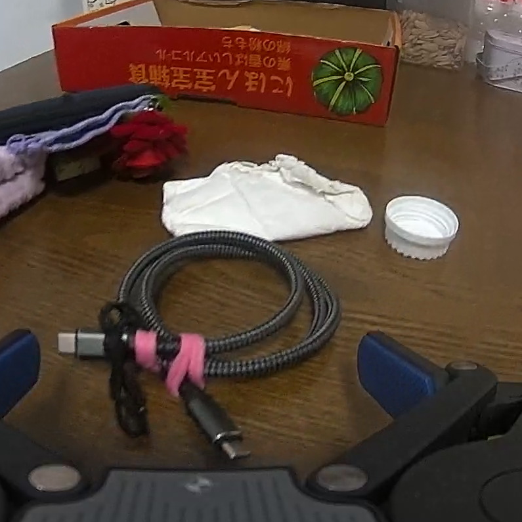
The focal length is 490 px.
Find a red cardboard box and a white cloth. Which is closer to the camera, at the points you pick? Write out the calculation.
Red cardboard box: at (328, 61), depth ~ 37.3 cm
White cloth: at (277, 200), depth ~ 26.7 cm
Compare the depths: 26.7 < 37.3
Closer to the camera: white cloth
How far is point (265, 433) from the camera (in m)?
0.157
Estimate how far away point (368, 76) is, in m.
0.367
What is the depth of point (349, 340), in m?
0.193
